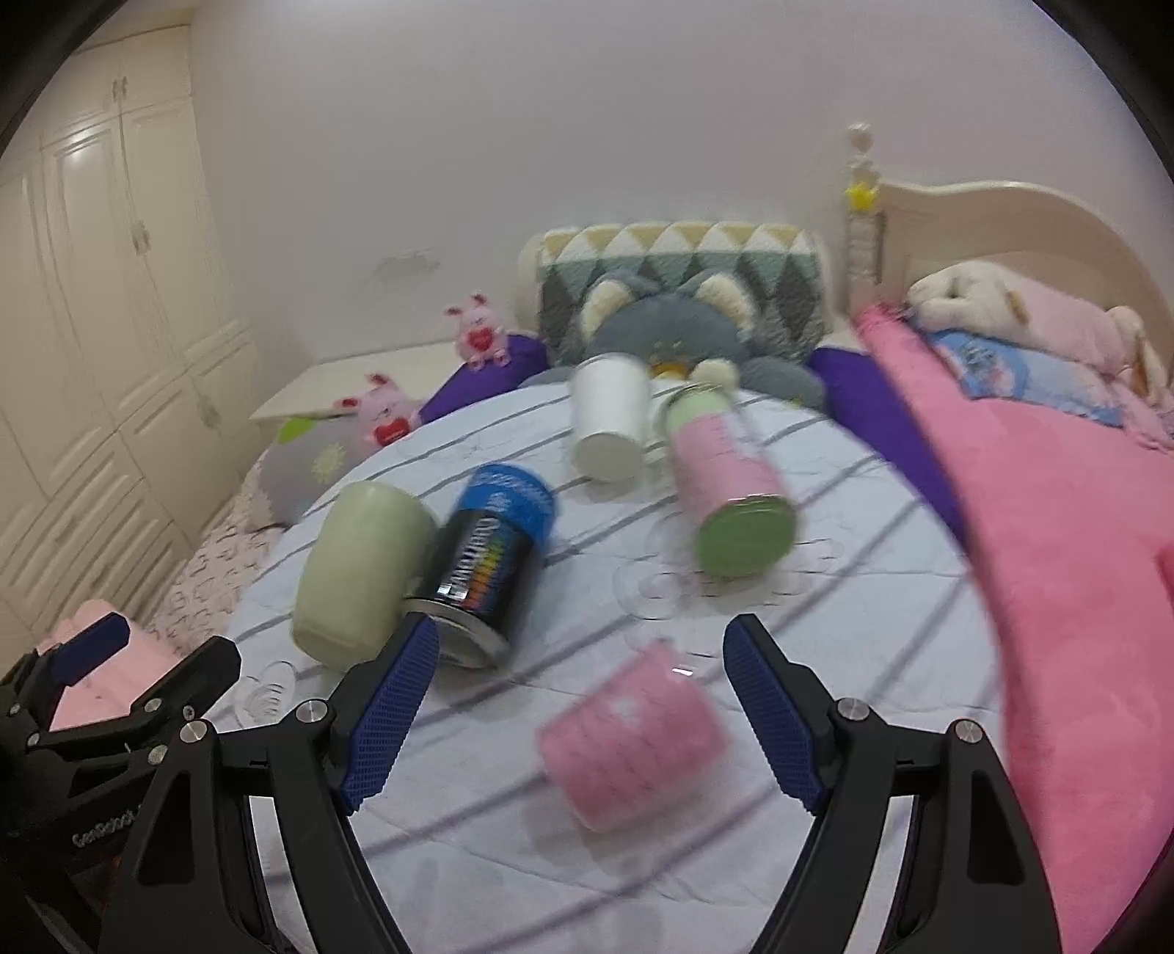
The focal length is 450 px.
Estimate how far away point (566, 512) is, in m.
0.33
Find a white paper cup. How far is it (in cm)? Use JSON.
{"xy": [609, 385], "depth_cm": 34.0}
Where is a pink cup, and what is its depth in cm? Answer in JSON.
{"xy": [642, 740], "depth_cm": 14.6}
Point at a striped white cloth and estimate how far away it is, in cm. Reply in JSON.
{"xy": [478, 859], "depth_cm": 15.5}
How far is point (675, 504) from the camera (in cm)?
31.5
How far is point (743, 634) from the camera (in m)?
0.10
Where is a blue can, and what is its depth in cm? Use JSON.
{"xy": [486, 558], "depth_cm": 22.7}
